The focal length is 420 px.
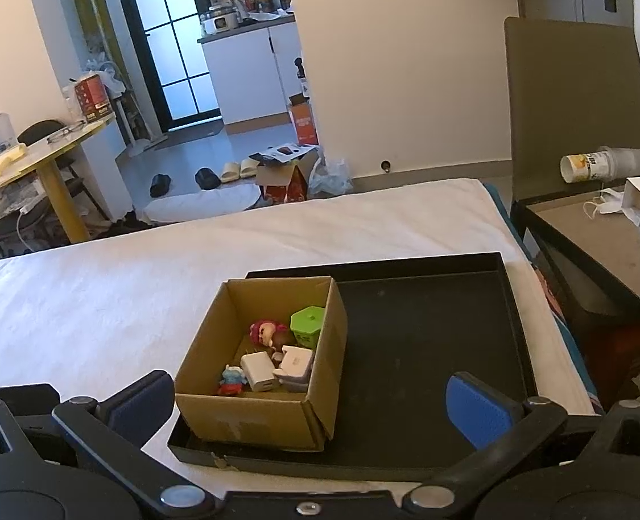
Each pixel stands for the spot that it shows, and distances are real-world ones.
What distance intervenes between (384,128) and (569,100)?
3.260 ft

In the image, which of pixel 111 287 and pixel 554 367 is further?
pixel 111 287

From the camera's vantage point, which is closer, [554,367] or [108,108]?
[554,367]

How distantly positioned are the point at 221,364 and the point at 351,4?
145.6 centimetres

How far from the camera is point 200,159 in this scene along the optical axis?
262.1 cm

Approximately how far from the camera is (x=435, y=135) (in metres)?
1.712

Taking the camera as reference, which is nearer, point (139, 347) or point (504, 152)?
point (139, 347)

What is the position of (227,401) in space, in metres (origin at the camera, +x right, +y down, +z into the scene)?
(-0.088, 0.135, 0.384)

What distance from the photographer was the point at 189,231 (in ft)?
2.985

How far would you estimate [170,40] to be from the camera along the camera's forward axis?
9.587 feet

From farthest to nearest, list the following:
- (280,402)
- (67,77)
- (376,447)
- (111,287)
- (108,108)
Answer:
1. (67,77)
2. (108,108)
3. (111,287)
4. (376,447)
5. (280,402)

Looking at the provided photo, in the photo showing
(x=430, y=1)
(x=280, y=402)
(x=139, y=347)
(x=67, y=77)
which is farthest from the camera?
(x=67, y=77)

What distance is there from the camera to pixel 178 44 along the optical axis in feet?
9.643

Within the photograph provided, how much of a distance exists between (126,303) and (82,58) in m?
2.953

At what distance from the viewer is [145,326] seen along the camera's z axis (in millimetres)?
669

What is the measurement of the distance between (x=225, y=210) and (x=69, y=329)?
1.272 m

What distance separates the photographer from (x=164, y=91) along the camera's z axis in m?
3.172

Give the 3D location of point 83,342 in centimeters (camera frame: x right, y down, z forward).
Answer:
(-42.0, 14.4, 66.1)

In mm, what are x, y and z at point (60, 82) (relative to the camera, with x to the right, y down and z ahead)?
(-1175, -823, 1555)

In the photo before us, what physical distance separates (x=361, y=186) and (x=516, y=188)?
3.178ft

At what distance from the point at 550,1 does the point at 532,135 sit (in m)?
0.756

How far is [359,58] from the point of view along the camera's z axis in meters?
1.544

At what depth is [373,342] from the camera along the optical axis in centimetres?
54.9
